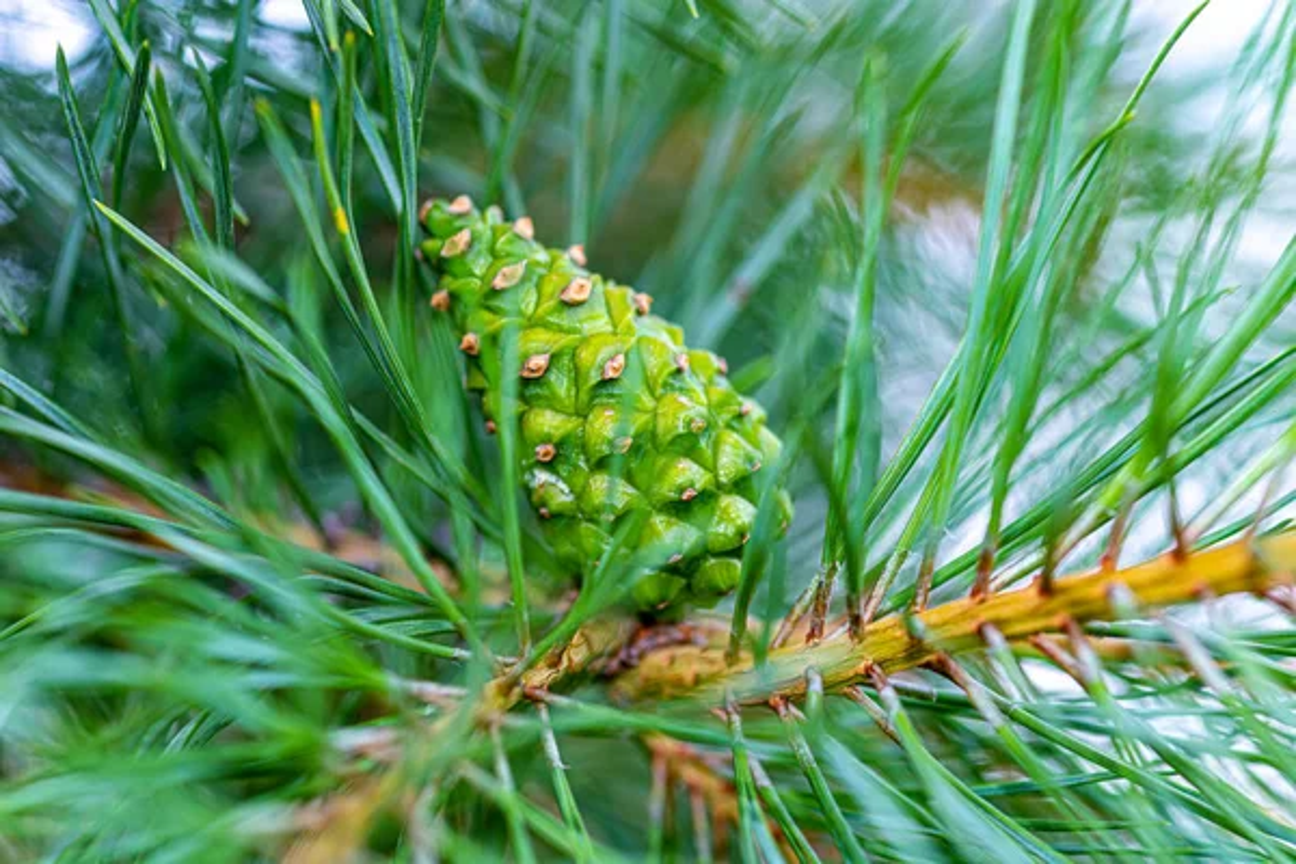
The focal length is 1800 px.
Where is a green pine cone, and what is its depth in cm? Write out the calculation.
Location: (603, 409)
Opposite edges: (443, 201), (737, 582)
Span in pixels = √((737 - 443)² + (582 - 201)²) = 481 px
Physical span ≈ 4.4 cm
Depth = focal length · physical span / span in pixels = 1800 · 4.4 / 481 = 16.5 cm
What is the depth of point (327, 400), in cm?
15.1
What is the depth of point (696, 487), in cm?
16.2
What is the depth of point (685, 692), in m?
0.166
